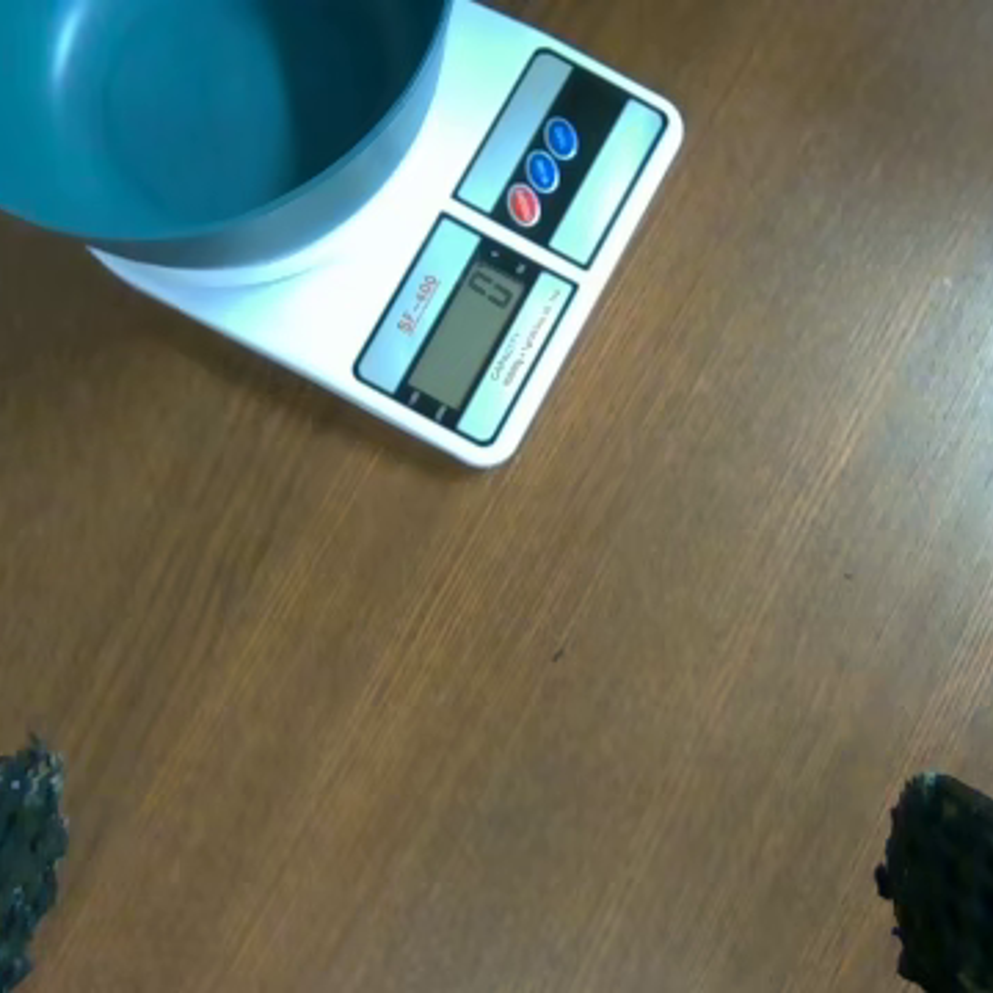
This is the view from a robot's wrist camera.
What distance lies between the scale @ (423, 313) and the tips of the gripper?
That's about 24.2 cm.
What distance lies between the display and the tips of the gripper?
That's about 23.3 cm.
